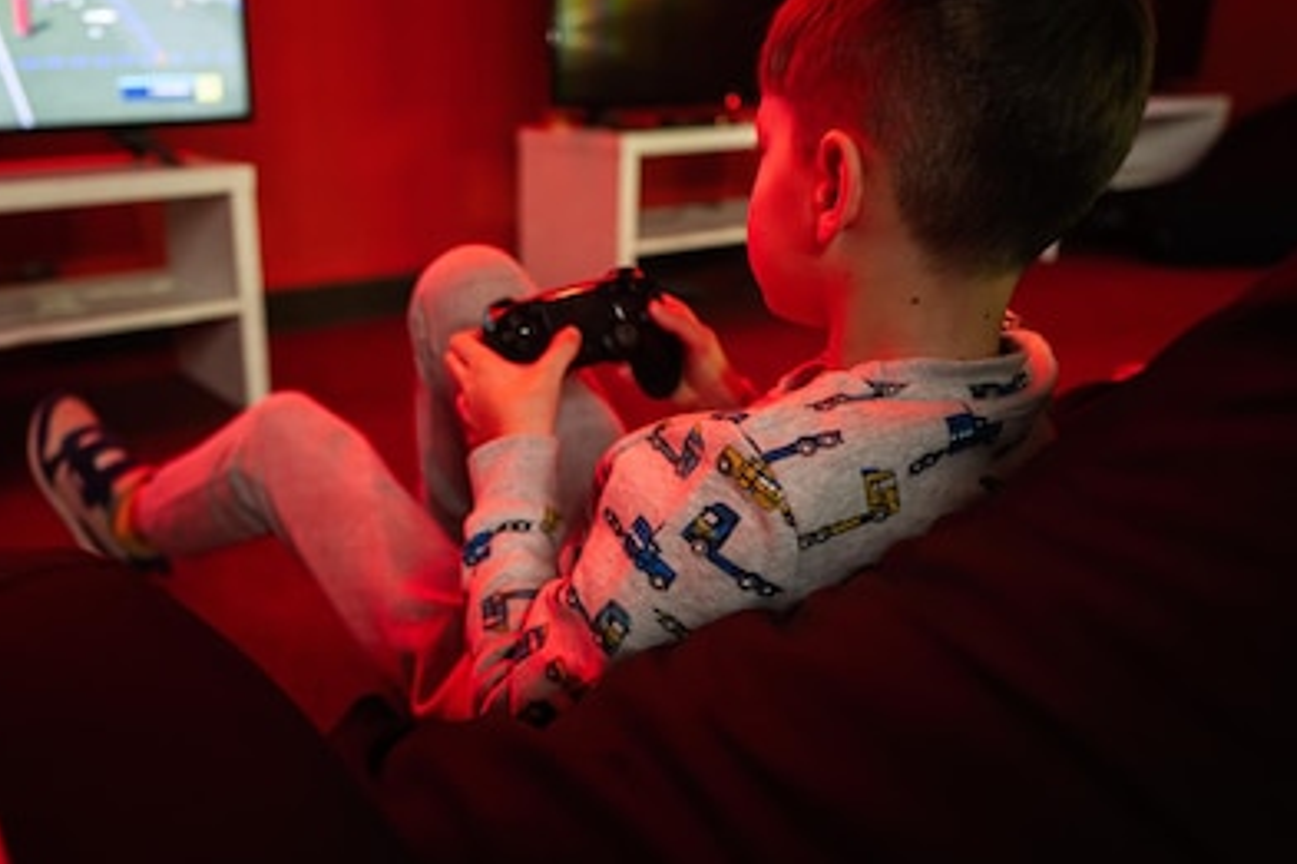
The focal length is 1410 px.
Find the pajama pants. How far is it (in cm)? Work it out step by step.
Position in the image: (365, 498)
Opposite edges: (167, 557), (583, 375)
Span in the image = sqrt((583 - 167)^2 + (557 - 375)^2) = 454 px
Actual span ≈ 36.1 cm
Depth = focal length * actual span / span in the image = 1410 * 36.1 / 454 = 112.1 cm
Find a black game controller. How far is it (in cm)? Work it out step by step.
Position in the image: (597, 326)
Opposite edges: (491, 312), (683, 345)
Span in the image = sqrt((683 - 491)^2 + (345 - 312)^2) = 195 px
Actual span ≈ 14.5 cm
Depth = focal length * actual span / span in the image = 1410 * 14.5 / 195 = 104.8 cm
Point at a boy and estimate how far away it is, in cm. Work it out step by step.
Position in the image: (726, 484)
Opposite edges: (339, 604), (1153, 38)
Span in the image = sqrt((1153 - 339)^2 + (604 - 38)^2) = 991 px
Actual span ≈ 58.0 cm
Depth = focal length * actual span / span in the image = 1410 * 58.0 / 991 = 82.5 cm
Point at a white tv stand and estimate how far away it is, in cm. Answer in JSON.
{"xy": [1, 316], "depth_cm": 208.9}
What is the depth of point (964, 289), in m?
0.836
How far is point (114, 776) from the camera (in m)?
0.596
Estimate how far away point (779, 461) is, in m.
0.785
